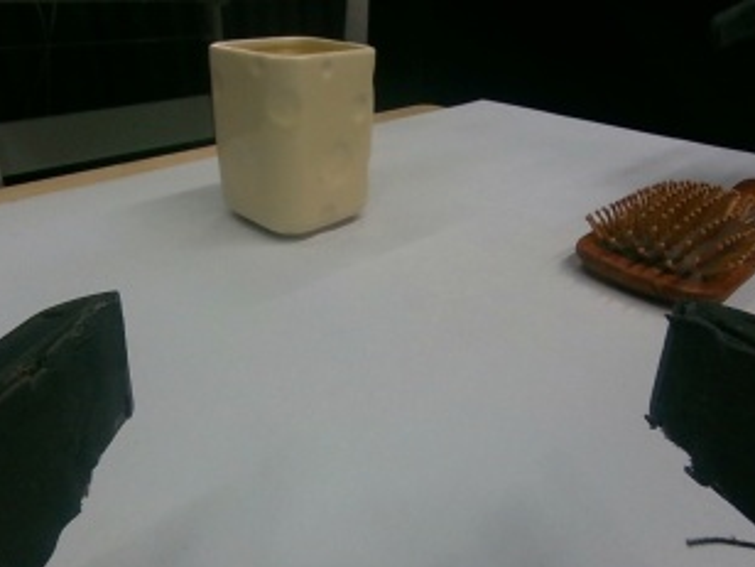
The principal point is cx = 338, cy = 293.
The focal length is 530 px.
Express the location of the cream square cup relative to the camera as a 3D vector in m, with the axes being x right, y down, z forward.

(-0.025, -0.116, 0.291)

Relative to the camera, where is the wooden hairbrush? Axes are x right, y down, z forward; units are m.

(0.186, -0.027, 0.289)

